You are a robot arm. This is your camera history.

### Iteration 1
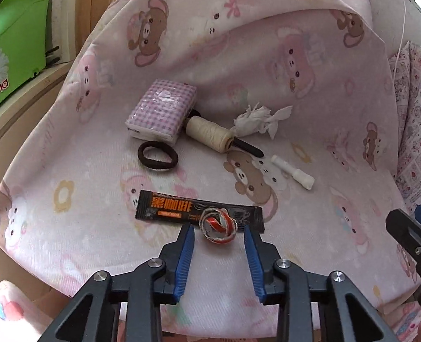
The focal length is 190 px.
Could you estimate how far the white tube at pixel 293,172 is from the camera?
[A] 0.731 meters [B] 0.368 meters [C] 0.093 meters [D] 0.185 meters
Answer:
D
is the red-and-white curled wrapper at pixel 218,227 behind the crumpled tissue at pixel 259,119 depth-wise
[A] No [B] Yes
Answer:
A

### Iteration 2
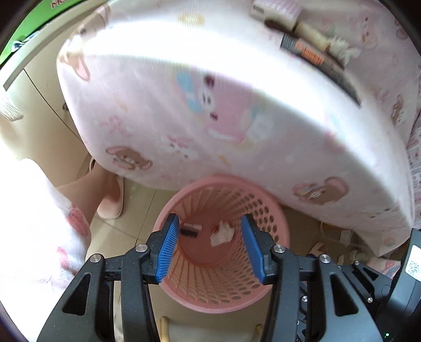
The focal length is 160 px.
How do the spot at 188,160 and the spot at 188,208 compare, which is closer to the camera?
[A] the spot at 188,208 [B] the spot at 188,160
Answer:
B
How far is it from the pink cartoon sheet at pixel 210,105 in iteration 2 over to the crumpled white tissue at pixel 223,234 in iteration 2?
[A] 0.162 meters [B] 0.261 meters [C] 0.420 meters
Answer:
C
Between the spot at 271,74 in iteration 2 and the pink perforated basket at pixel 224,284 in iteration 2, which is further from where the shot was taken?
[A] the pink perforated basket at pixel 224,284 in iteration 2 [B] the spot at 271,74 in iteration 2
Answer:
A
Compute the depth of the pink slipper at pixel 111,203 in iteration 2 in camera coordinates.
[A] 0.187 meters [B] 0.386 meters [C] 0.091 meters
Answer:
B
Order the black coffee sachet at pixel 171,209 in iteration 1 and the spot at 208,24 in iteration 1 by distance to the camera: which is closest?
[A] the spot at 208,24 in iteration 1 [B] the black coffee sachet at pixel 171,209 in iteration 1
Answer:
B
